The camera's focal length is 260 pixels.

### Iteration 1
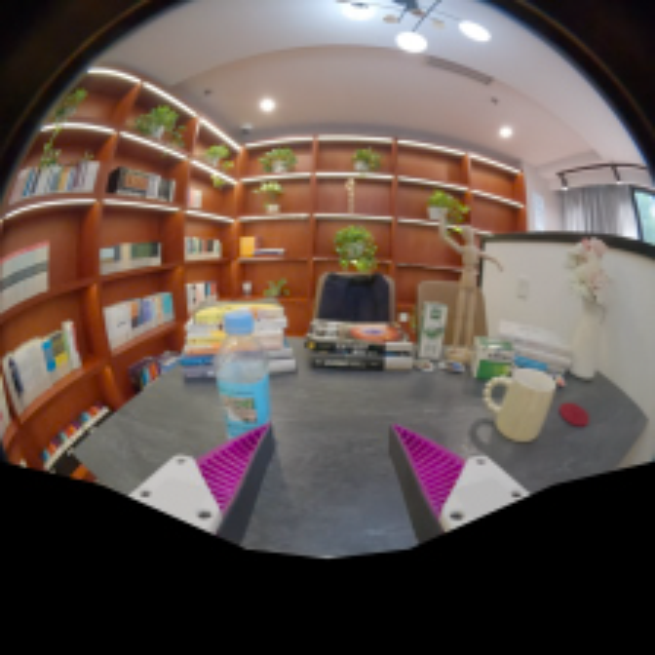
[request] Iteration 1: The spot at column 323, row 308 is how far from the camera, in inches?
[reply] About 46.4in from the camera.

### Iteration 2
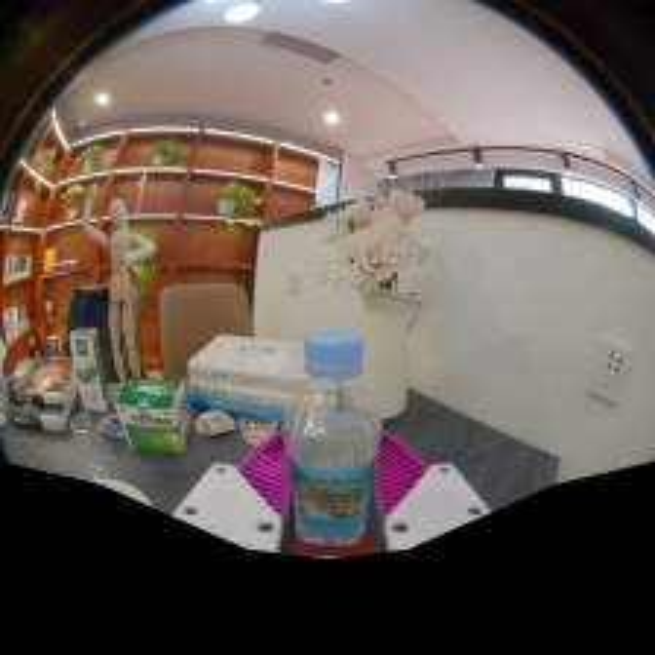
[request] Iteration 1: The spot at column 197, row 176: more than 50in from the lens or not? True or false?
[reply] True
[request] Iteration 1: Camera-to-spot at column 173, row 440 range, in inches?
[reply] Around 10.6in.
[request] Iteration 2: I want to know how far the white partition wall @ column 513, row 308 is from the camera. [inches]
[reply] I'd estimate 13.6in.
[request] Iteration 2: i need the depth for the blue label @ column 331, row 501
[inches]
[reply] 4.0in.
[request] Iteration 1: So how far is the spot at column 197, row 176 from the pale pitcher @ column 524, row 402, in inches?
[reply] Straight line: 105.0in.
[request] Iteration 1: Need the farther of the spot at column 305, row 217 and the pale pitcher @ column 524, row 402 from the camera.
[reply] The spot at column 305, row 217.
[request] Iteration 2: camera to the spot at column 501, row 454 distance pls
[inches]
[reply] It's about 11.2in away.
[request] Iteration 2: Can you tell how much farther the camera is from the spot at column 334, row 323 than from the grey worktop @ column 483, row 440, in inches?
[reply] That's about 15.9in.
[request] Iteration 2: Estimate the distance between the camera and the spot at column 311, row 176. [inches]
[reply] It's 94.5in away.
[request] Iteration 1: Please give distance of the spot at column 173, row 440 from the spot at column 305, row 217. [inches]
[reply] It's about 95.0in.
